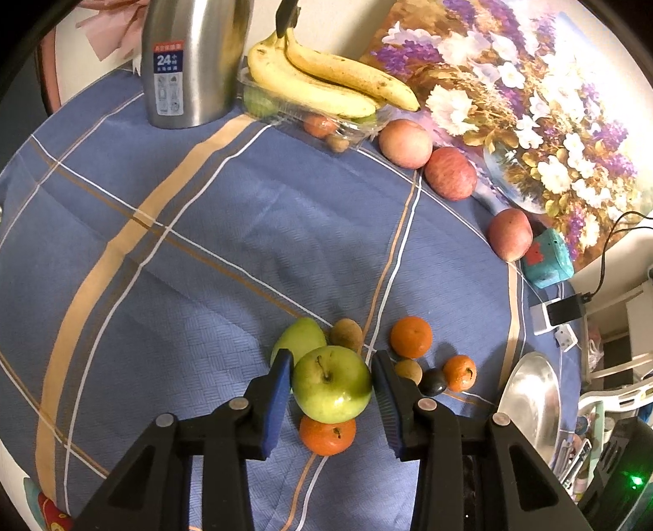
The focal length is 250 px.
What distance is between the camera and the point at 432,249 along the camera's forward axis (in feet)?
0.891

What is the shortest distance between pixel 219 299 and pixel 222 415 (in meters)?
0.126

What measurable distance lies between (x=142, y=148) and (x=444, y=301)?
1.233 ft

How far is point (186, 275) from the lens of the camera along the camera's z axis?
0.176 metres

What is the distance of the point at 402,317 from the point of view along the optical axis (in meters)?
0.223

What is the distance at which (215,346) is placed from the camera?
0.163 meters

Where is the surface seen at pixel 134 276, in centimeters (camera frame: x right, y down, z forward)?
(-15.4, 0.5, 16.0)

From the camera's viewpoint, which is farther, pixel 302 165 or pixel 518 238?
pixel 518 238

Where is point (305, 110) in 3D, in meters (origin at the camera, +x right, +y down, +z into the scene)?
(-0.024, -0.173, 0.244)

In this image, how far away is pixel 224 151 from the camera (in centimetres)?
23.6

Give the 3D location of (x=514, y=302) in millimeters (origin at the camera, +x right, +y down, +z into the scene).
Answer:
(277, 47, 294)

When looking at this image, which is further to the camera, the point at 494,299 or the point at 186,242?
the point at 494,299

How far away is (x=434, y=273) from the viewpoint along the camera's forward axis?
0.846 feet

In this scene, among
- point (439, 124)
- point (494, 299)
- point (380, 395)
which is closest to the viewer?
point (380, 395)

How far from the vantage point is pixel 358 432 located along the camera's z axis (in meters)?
0.168

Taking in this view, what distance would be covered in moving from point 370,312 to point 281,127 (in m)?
0.238

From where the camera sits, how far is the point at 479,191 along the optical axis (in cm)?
35.6

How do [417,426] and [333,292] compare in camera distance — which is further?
[333,292]

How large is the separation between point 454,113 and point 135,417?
493 mm

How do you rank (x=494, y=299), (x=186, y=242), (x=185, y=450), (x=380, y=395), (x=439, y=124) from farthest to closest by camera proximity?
(x=439, y=124) > (x=494, y=299) > (x=186, y=242) > (x=380, y=395) > (x=185, y=450)

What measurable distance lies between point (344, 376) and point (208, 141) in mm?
270

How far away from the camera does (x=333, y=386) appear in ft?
0.311

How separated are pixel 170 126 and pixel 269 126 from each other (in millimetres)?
123
